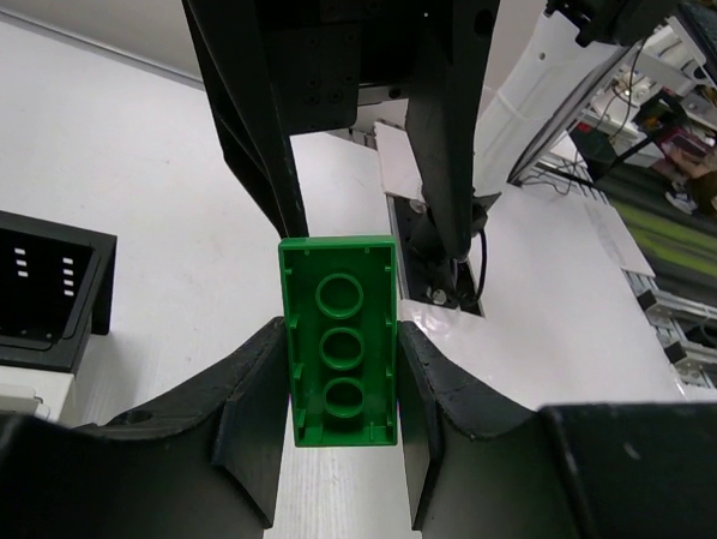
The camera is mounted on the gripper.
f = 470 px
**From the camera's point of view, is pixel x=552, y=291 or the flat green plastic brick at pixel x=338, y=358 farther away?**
pixel x=552, y=291

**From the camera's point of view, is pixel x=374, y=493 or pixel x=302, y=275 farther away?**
pixel x=374, y=493

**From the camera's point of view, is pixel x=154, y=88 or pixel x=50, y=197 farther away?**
pixel x=154, y=88

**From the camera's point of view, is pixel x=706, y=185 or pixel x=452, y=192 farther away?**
pixel x=706, y=185

